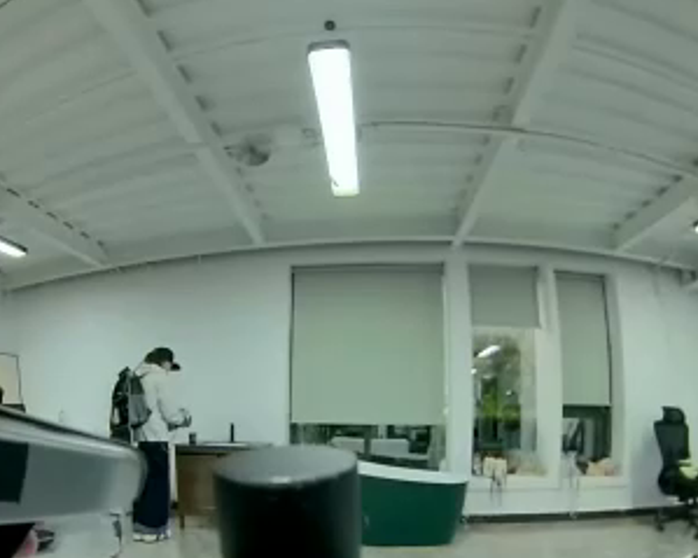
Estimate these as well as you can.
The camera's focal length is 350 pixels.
### Looking at this photo, what's the depth of point (45, 545)?
1.49 metres

### What is the depth value of point (528, 290)?
3.53 metres

### Guess how far point (409, 465) is from the lens.
2.99 metres

### What depth does the camera see point (145, 304) at?
3.47 metres

### Which is the more distant of point (468, 134) and point (208, 395)?
point (208, 395)

### Range to point (575, 503)?
2.65 metres

### Estimate, in the real 3D scene, the distance from point (45, 545) to point (145, 304).
2.53 metres

